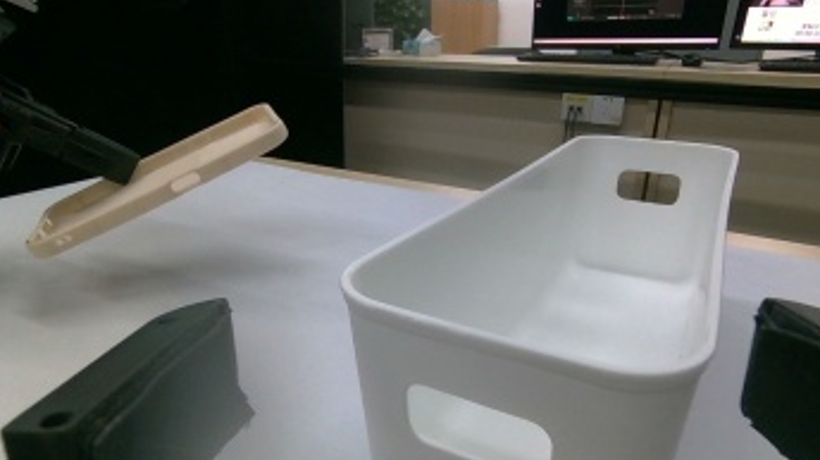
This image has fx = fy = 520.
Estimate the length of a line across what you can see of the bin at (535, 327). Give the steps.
Actual span ≈ 8.9 cm
Edges: (350, 328), (703, 368)
Span in pixels = √((703 − 350)² + (368 − 328)²) = 355 px
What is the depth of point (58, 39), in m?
1.256
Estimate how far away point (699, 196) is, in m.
0.331
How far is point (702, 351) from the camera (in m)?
0.108
